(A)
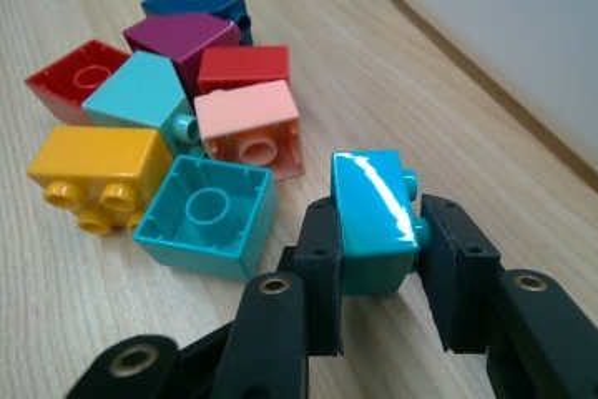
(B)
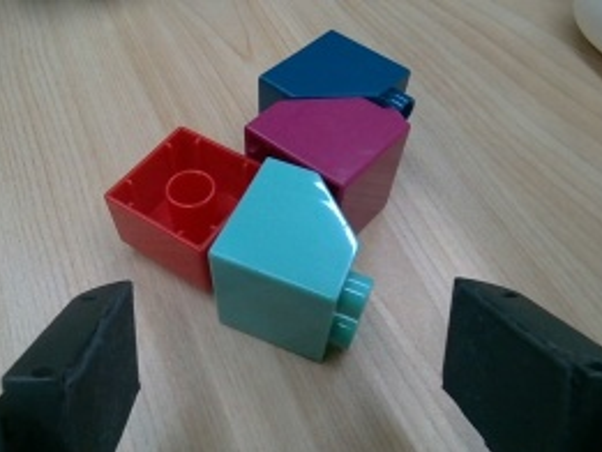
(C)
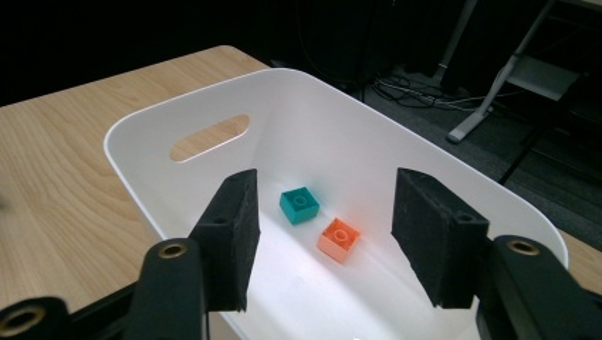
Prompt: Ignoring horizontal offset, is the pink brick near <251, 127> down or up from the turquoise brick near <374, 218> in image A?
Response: up

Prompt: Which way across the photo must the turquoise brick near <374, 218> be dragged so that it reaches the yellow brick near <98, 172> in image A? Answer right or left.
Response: left

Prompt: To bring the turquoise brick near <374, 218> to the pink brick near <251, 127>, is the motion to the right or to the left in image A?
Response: left

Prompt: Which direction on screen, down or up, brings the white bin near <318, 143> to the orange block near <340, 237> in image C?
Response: down

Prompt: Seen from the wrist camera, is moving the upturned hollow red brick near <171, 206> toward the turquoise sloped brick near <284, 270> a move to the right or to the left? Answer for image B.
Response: right

